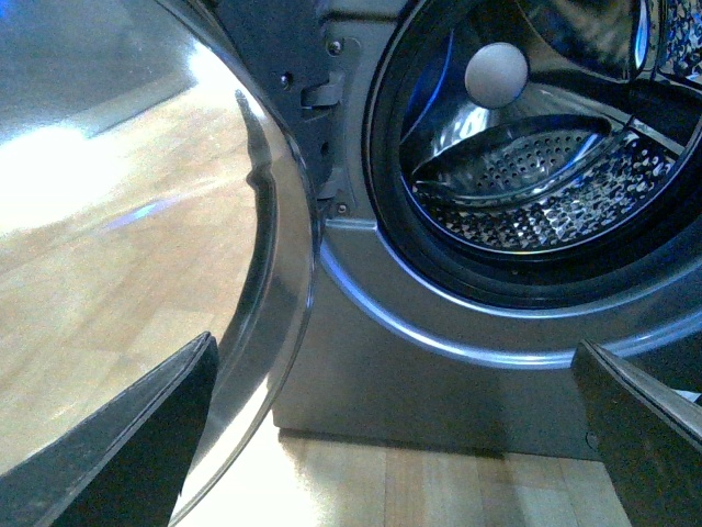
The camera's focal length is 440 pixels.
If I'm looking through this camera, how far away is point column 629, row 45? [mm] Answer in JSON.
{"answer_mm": 727}

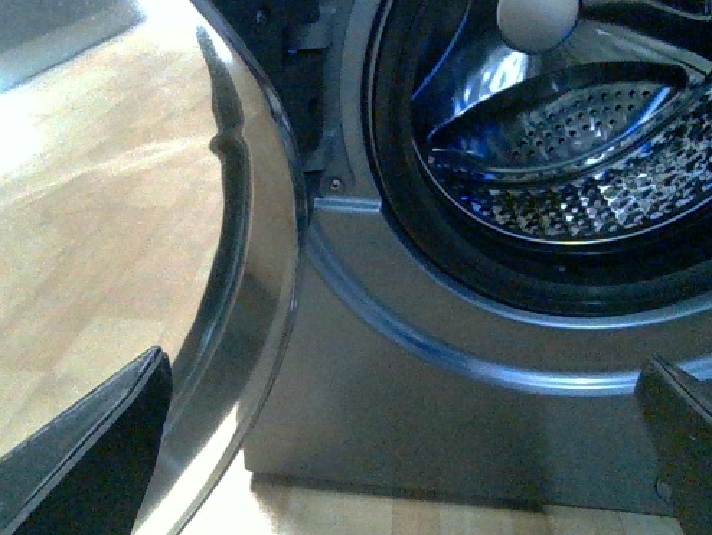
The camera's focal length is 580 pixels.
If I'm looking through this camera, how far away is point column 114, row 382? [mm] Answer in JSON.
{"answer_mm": 85}

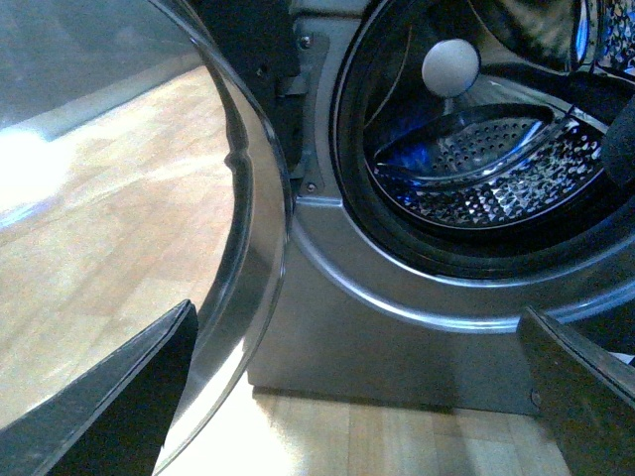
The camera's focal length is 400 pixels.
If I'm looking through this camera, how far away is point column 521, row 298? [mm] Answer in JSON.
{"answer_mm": 508}

